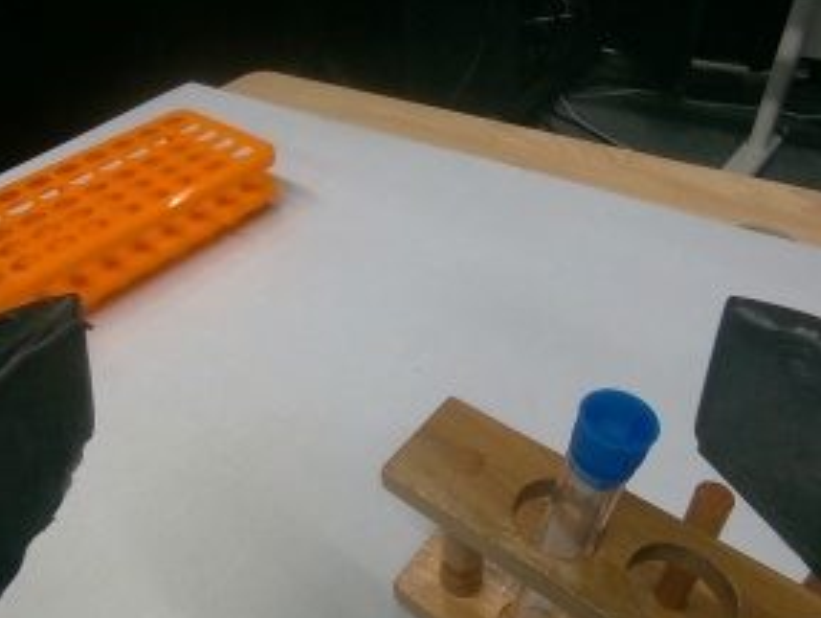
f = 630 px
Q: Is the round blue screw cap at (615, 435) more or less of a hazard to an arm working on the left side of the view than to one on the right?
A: less
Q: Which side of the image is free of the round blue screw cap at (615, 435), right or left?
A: left
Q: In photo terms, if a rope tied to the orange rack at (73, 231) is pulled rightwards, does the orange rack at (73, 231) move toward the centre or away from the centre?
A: toward the centre
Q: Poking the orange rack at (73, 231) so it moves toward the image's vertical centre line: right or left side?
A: left
